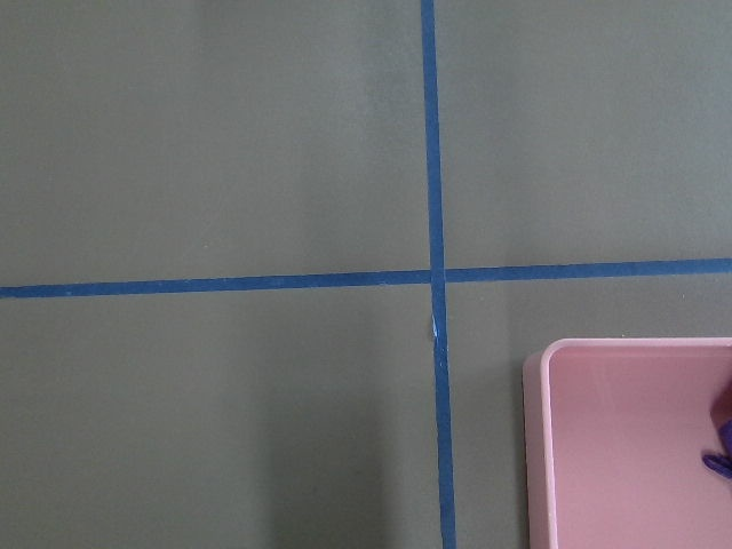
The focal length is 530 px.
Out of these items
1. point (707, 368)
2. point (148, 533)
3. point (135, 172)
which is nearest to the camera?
point (707, 368)

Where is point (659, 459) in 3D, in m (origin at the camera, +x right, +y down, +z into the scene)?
(0.198, 0.127, 0.358)

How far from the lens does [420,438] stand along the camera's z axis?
0.378m

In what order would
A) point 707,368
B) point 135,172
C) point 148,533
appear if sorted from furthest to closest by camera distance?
point 135,172, point 148,533, point 707,368

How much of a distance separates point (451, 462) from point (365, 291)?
0.448 ft

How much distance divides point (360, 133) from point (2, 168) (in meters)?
0.299

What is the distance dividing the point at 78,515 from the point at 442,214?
35.4cm

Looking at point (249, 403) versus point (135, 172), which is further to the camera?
point (135, 172)

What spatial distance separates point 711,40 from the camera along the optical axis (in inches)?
15.38

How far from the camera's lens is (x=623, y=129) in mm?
390

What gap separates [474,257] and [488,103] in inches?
4.70

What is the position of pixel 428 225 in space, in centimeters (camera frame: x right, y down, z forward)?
(4.6, -3.5, 39.6)

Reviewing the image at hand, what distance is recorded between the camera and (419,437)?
0.378 meters

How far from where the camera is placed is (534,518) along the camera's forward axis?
1.075 ft

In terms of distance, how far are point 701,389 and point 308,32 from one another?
0.393 metres

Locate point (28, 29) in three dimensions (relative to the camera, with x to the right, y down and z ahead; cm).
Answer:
(-29.1, -20.9, 45.1)

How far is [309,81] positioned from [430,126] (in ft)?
0.338

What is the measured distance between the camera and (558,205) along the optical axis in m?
0.388

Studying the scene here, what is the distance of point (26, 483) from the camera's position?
1.320 ft

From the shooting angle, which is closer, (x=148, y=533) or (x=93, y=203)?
(x=148, y=533)

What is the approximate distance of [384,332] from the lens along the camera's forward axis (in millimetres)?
390

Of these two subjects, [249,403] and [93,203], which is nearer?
[249,403]

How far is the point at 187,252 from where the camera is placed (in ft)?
1.352
